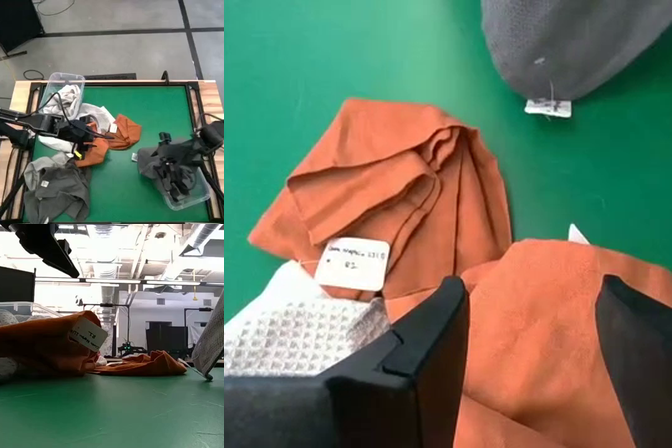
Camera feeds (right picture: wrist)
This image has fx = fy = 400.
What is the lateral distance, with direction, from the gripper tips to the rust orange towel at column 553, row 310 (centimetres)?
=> Should be 1.7 cm right.
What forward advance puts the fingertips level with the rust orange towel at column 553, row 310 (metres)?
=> That'd be 0.067 m.
